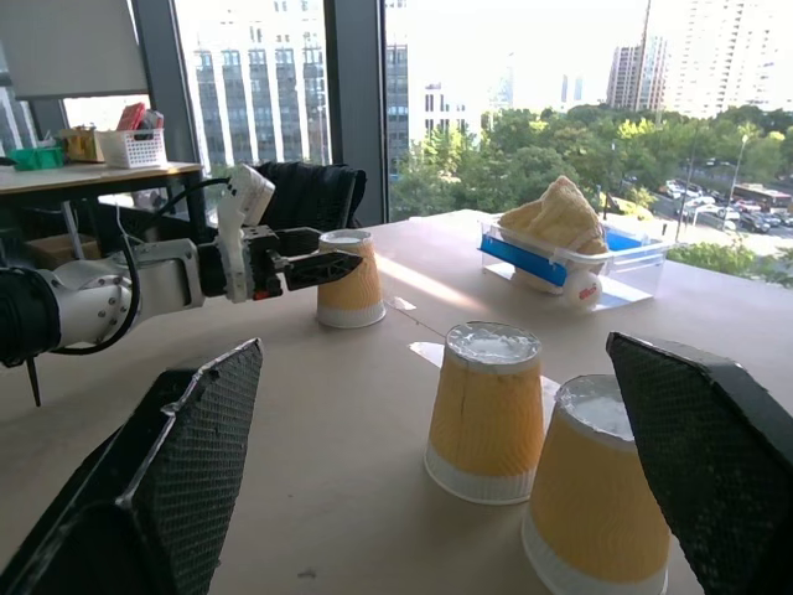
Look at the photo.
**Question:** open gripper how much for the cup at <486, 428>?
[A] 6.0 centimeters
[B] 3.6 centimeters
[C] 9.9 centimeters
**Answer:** A

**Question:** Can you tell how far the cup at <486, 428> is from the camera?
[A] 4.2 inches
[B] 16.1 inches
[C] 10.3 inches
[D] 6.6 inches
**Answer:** C

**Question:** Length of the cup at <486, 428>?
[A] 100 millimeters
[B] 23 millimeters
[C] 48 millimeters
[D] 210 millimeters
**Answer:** A

